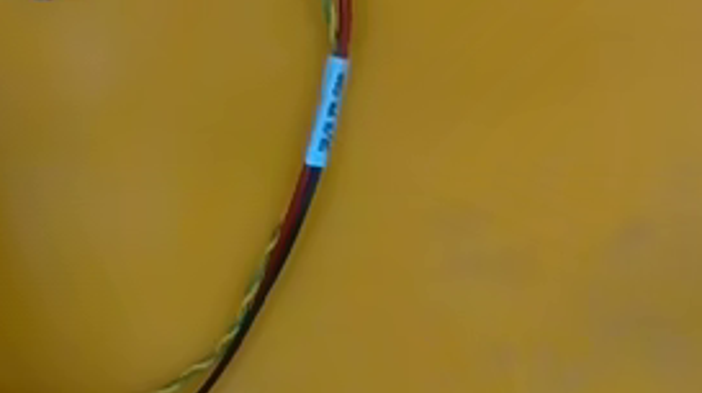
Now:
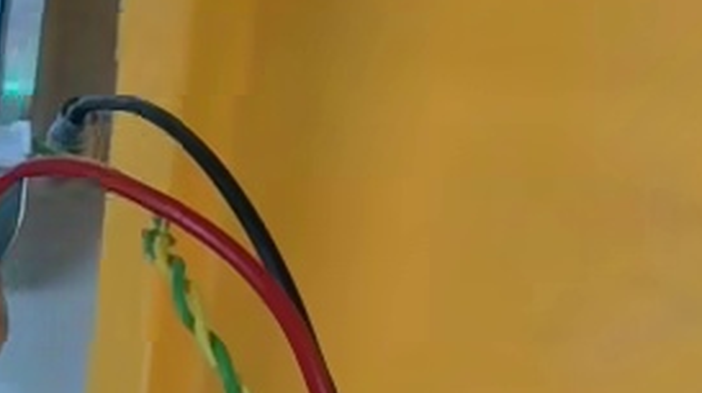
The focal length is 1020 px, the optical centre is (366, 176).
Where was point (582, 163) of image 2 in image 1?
[345, 244]
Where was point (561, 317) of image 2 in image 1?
out of view
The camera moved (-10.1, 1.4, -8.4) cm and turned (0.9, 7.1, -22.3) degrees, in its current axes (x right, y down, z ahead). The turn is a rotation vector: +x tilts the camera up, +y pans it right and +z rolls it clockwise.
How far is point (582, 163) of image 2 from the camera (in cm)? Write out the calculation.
Same point in image 1: (345, 244)
Lens distortion: small
Corrected for the turn = (345, 244) rotated by (-0.9, -7.1, 22.3) degrees = (193, 223)
Parallax in x = 193 - 582 = -389 px
Pixels from centre = 193 - 366 = -173 px
Depth = (focal length · move right - pixels from centre · move ahead) / parallax = (1020 · (-10.1) - (-173) · (-8.4)) / (-389) = (-10302 - 1453.2) / (-389) = -11755.2 / (-389) = 30.2 cm
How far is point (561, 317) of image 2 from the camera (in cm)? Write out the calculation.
Same point in image 1: out of view, so can't triangulate
Depth by eye ≈ 31.8 cm
